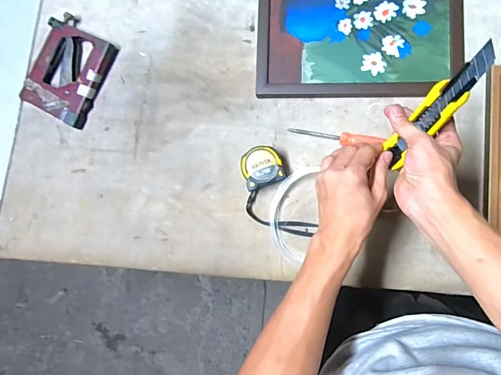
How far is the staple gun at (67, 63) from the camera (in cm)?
67.6
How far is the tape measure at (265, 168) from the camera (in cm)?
60.8
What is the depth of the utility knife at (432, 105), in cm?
37.5
